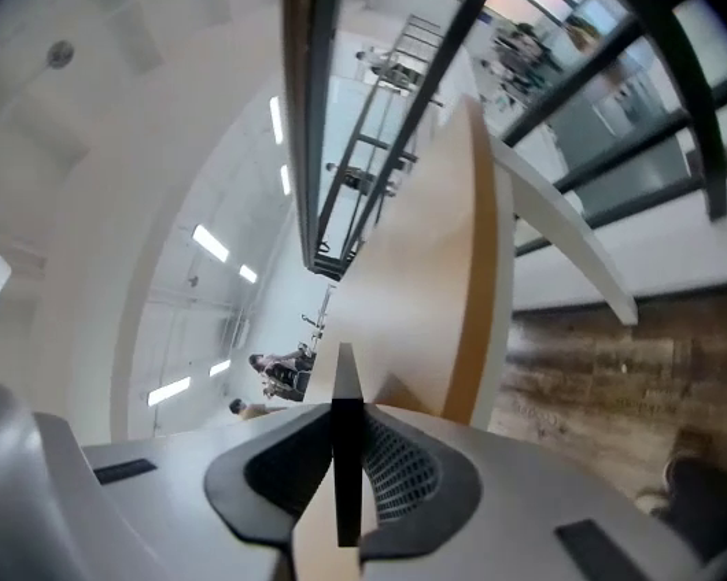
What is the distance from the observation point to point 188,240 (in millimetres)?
2987

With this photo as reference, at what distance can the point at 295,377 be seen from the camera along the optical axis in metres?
2.67

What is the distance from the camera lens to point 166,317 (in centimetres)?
268.2

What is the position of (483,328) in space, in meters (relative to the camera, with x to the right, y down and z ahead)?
(0.075, 0.023, 0.120)

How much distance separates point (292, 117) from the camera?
0.34 metres

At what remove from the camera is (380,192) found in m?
0.57

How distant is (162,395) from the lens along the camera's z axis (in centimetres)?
210.7

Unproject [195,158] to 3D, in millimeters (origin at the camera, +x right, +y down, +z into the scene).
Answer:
(-1395, -1157, 1278)

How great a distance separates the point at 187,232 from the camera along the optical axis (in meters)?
2.88

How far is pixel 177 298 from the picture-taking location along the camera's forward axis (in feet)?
9.66

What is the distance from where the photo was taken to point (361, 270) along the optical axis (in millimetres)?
602

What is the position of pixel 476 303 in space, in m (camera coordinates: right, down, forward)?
(0.072, 0.008, 0.124)
